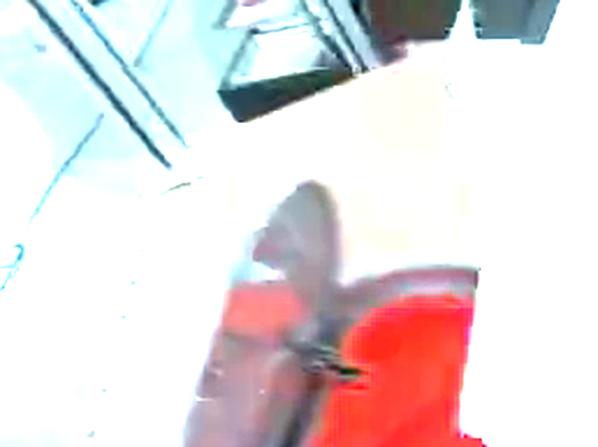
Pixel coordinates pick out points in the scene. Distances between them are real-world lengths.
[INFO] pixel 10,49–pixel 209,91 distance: 4.4 feet
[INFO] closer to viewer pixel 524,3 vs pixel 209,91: Pixel 524,3
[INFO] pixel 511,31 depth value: 0.4 feet
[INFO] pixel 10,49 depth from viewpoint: 10.8 feet
